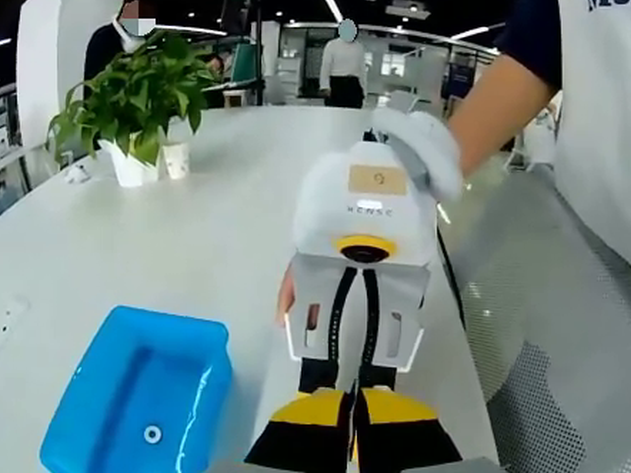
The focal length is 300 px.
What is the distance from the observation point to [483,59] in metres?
4.70

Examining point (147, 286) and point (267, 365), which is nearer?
point (267, 365)

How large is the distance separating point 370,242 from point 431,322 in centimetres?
20.7

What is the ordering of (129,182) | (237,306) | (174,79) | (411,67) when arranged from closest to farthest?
(237,306) → (174,79) → (129,182) → (411,67)

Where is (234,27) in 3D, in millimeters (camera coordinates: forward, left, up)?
(1426, 509, 1228)

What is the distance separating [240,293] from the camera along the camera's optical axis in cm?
32.7

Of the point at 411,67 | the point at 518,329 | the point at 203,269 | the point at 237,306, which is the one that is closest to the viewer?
the point at 518,329

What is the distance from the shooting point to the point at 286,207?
0.51 metres

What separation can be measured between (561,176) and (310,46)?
6.12m

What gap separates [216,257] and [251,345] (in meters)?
0.15

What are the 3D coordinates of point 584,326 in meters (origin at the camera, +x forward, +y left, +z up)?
(0.174, -0.231, -0.075)

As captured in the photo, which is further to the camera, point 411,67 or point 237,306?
point 411,67

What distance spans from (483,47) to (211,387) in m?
6.91

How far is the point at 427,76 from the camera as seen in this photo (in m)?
5.06

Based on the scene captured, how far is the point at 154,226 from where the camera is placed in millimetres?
454

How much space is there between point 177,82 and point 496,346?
67.4cm

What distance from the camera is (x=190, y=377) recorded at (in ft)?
0.75

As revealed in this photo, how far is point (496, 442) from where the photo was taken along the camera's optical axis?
185 millimetres

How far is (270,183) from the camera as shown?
1.974ft

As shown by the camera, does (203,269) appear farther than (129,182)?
No

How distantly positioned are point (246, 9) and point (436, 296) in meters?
1.99

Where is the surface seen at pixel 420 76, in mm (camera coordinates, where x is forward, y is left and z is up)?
(5080, -1964, 3193)

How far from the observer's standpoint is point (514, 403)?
0.655 feet
